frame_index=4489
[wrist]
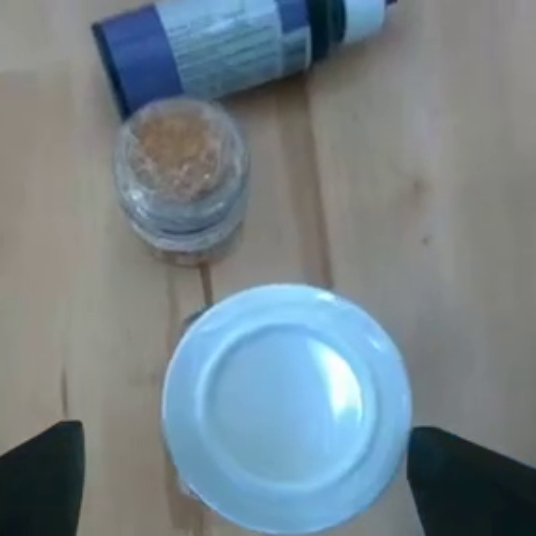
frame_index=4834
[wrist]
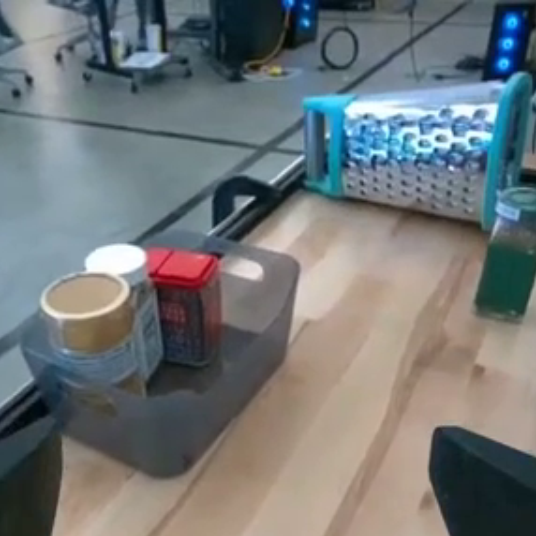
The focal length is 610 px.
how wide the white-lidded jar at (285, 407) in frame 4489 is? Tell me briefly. Maybe 4.4 centimetres.
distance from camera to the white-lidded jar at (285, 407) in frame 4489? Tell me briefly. I'd estimate 10.7 centimetres.
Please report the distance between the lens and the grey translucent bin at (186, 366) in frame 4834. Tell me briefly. The depth is 43.9 centimetres.
